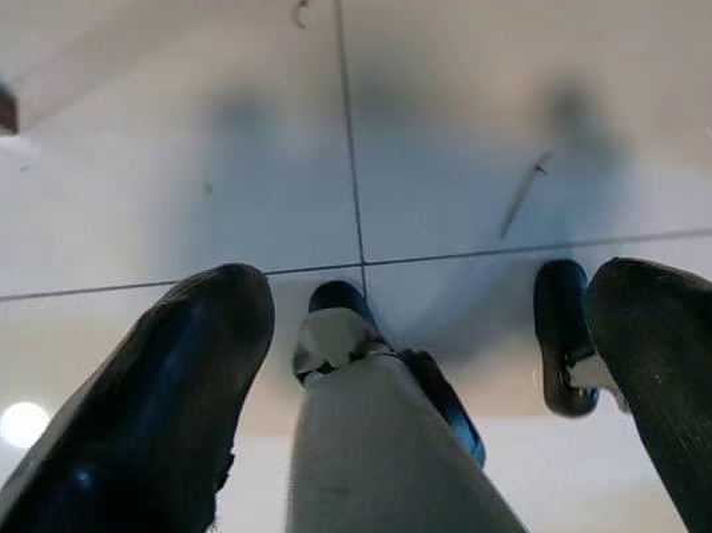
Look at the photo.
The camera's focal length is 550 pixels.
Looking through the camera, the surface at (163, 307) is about 7.9 cm away.
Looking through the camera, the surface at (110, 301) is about 68.7 cm away.
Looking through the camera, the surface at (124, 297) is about 68.8 cm away.
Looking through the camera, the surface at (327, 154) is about 70.3 cm away.
